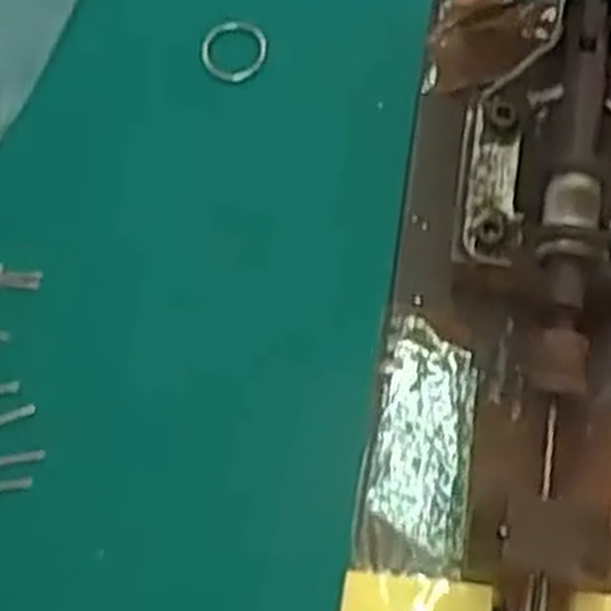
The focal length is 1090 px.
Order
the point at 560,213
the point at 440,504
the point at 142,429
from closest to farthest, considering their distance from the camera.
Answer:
the point at 560,213, the point at 440,504, the point at 142,429

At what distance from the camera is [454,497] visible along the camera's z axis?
0.30 m

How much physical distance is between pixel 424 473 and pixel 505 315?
2.10 inches

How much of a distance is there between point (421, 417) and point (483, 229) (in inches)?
2.22

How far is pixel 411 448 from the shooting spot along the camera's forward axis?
30.8cm

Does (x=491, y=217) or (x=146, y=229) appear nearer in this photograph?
(x=491, y=217)

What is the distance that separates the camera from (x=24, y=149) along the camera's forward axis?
36.0cm

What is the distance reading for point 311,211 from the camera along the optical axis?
0.35 metres

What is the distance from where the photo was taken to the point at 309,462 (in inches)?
13.01

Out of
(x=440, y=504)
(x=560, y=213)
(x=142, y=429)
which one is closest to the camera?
(x=560, y=213)

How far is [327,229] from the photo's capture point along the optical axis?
0.35 meters

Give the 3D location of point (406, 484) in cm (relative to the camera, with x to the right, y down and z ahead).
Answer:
(2.8, 5.1, 30.5)

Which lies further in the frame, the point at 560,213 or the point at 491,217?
the point at 491,217

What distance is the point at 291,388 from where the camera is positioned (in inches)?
13.28

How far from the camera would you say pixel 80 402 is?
33.7 centimetres

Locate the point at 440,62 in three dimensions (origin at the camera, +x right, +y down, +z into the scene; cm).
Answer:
(4.2, -7.5, 34.4)

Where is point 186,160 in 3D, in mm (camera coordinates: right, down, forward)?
(-36, -45, 355)

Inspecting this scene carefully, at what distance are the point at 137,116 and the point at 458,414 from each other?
0.463ft

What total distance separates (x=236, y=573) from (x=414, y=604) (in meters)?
0.06

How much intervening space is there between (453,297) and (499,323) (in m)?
0.02

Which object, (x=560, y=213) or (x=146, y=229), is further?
(x=146, y=229)

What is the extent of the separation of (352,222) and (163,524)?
0.11 metres

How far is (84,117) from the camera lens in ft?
1.18
